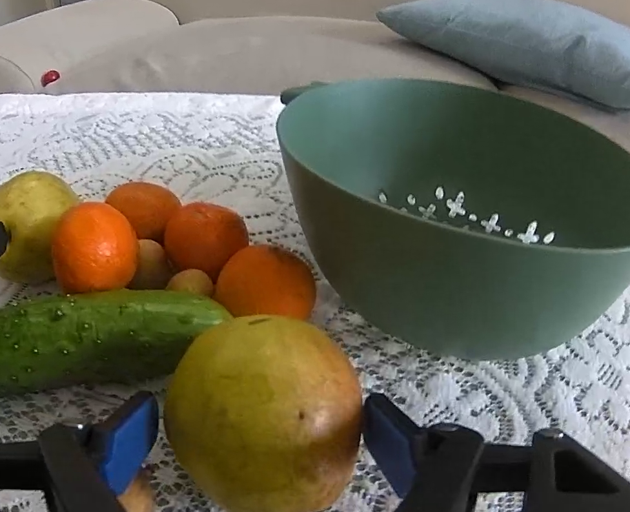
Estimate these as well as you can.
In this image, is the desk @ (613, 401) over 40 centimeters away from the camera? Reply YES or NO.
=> NO
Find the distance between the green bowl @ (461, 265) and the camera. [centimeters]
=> 15.2
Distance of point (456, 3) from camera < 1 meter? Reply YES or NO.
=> YES
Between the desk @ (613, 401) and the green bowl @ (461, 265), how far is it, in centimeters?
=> 12.3
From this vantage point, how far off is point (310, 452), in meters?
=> 0.124
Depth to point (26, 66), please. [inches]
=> 27.9
